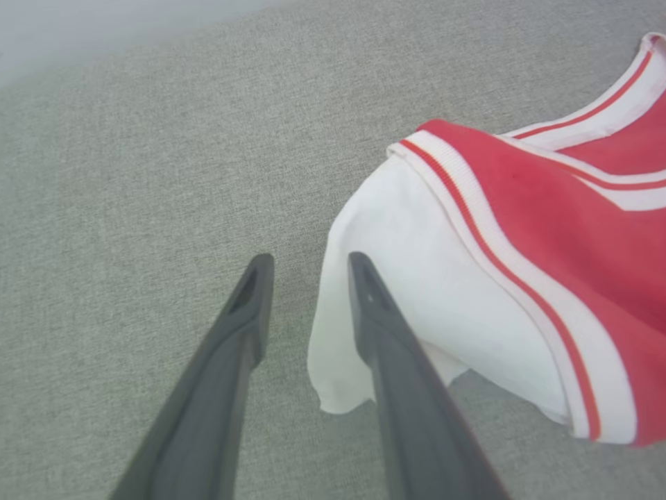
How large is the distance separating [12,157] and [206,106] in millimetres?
135

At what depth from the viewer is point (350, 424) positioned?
15.1 cm

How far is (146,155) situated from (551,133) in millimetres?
231

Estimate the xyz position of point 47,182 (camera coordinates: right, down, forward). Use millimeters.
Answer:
(-176, -42, 198)

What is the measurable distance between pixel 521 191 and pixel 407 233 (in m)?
0.054

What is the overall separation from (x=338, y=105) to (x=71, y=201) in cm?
16.7

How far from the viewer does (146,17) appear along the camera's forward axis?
364mm

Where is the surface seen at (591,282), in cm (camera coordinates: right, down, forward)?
(10.5, 1.3, 13.9)

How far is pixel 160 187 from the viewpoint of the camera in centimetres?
18.9

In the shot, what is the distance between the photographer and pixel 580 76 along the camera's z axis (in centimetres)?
19.6

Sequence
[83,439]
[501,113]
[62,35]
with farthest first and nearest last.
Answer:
[62,35]
[501,113]
[83,439]

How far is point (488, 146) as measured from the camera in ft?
0.455

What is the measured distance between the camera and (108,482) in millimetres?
150

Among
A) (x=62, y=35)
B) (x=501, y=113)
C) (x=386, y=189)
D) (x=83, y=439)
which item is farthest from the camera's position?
(x=62, y=35)

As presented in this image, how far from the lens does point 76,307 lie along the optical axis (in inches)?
6.78

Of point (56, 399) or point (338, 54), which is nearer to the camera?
point (56, 399)

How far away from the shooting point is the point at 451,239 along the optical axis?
0.424 ft

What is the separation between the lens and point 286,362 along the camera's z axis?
159 millimetres

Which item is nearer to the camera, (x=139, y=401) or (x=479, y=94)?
(x=139, y=401)

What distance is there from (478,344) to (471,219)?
0.150ft

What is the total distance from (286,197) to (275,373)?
0.089m

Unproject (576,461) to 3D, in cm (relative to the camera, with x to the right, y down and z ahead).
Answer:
(10.3, 9.0, 14.4)

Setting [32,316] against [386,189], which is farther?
[32,316]
